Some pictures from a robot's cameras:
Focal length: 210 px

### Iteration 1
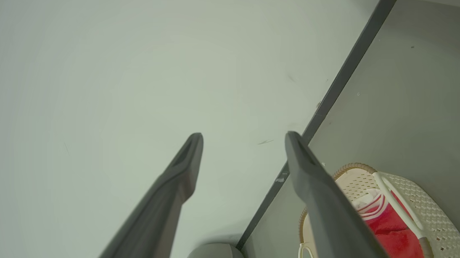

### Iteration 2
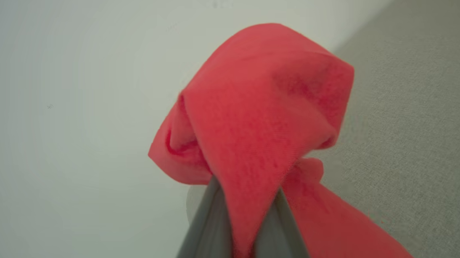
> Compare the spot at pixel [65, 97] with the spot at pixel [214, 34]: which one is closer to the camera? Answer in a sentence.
For the spot at pixel [65, 97] versus the spot at pixel [214, 34], closer to the camera is the spot at pixel [65, 97].
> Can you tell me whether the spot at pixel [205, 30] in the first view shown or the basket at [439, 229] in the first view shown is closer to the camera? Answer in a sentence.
Measured from the camera, the closer of the spot at pixel [205, 30] in the first view shown and the basket at [439, 229] in the first view shown is the basket at [439, 229] in the first view shown.
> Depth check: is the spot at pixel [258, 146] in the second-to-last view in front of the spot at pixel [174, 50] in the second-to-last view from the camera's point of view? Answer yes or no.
no
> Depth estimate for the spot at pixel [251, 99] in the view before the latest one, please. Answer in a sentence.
From the lens, the spot at pixel [251, 99] in the view before the latest one is about 61.8 centimetres away.
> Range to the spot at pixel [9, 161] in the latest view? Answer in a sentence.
Measured from the camera, the spot at pixel [9, 161] in the latest view is 32.3 centimetres away.
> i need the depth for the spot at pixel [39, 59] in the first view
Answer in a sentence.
Measured from the camera, the spot at pixel [39, 59] in the first view is 46.2 centimetres away.
